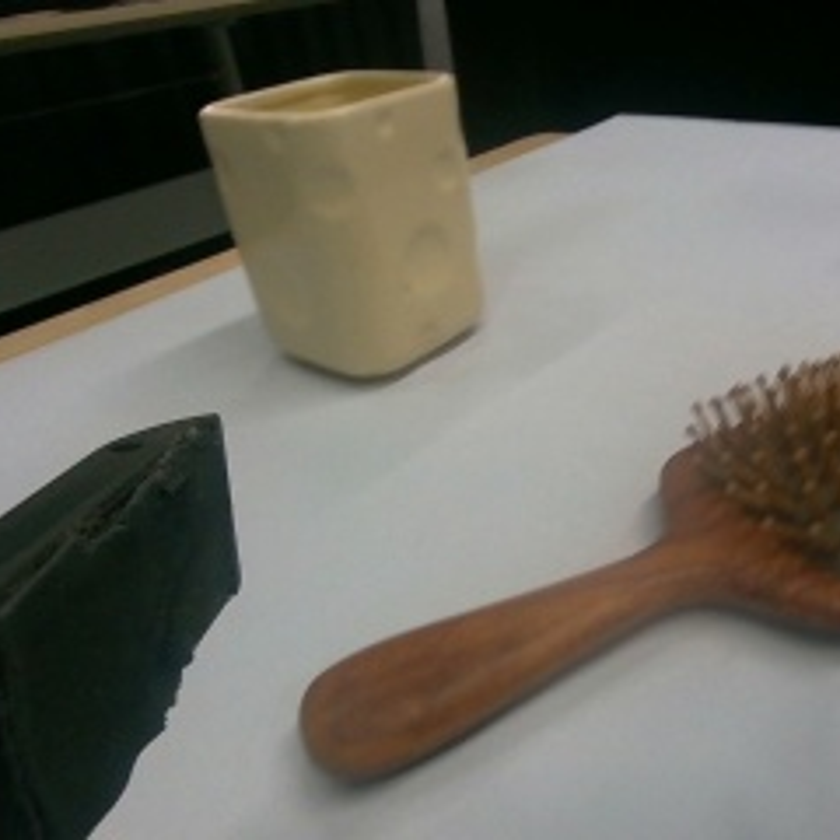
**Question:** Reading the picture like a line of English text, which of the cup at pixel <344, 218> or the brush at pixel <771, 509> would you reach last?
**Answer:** the brush

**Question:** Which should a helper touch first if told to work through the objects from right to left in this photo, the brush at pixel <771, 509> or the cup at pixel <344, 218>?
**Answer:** the brush

